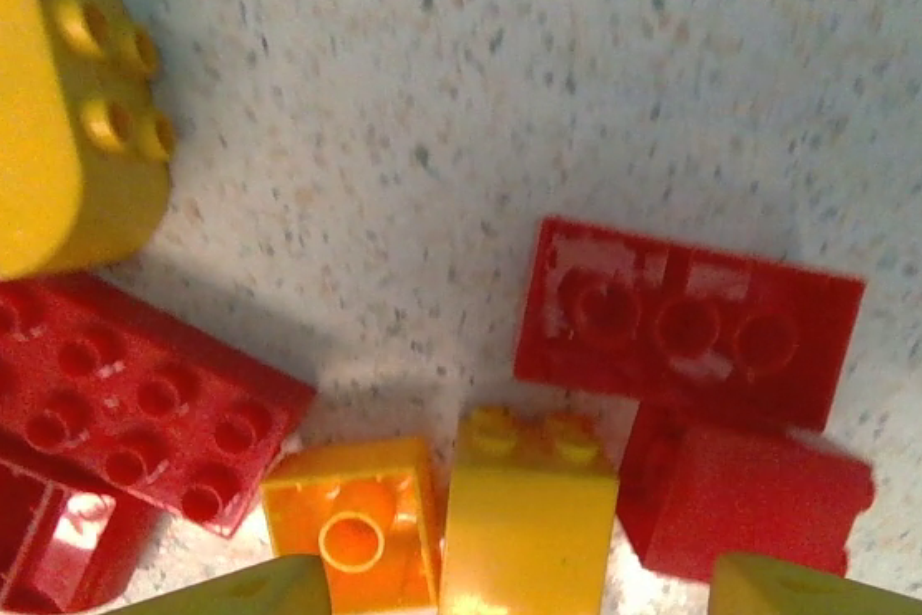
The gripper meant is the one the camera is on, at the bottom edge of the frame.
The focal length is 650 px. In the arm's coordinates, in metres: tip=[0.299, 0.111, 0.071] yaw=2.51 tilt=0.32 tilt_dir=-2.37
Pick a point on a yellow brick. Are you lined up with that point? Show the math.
Yellow brick: pixel (524, 547)
Spot straight below the gripper: (510, 510)
Gap right in the image: about 0.002 m
Gap up in the image: about -0.008 m
Image right, in the arm's axes = (cos(yaw), sin(yaw)) = (cos(2.51), sin(2.51)) = (-0.807, 0.590)
Image up, in the arm's axes = (-sin(yaw), cos(yaw)) = (-0.590, -0.807)
Move = gap right * image right + gap up * image up = 0.002 * (-0.807, 0.590) + (-0.008) * (-0.590, -0.807) = (0.003, 0.008) m
New position = tip + move = (0.299, 0.111) + (0.003, 0.008) = (0.302, 0.119) m
Length of the move = sqrt(0.003^2 + 0.008^2) = 0.009 m
Lined up (within 0.02 m)? 0.009 < 0.02, so yes
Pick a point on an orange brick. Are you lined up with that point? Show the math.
Orange brick: pixel (355, 522)
Spot straight below the gripper: (510, 510)
Gap right in the image: about -0.032 m
Gap up in the image: about -0.009 m
Image right, in the arm's axes = (cos(yaw), sin(yaw)) = (cos(2.51), sin(2.51)) = (-0.807, 0.590)
Image up, in the arm's axes = (-sin(yaw), cos(yaw)) = (-0.590, -0.807)
Move = gap right * image right + gap up * image up = -0.032 * (-0.807, 0.590) + (-0.009) * (-0.590, -0.807) = (0.031, -0.012) m
New position = tip + move = (0.299, 0.111) + (0.031, -0.012) = (0.330, 0.099) m
Length of the move = sqrt(0.031^2 + (-0.012)^2) = 0.033 m
Lined up (within 0.02 m)? 0.033 >= 0.02, so no
